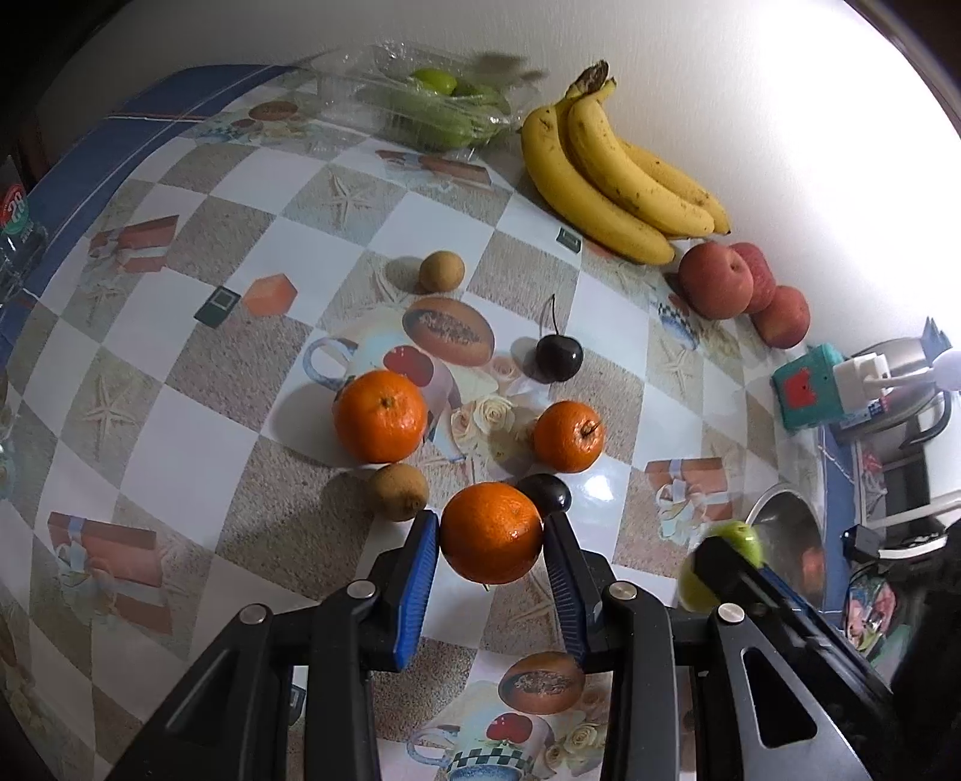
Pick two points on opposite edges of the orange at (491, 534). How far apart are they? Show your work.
Actual size ≈ 3.4 cm
Endpoints: (491, 482), (491, 584)
Size in the image = 584 − 482 = 102 px
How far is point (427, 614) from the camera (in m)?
0.15
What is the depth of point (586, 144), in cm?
21.7
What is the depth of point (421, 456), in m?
0.18
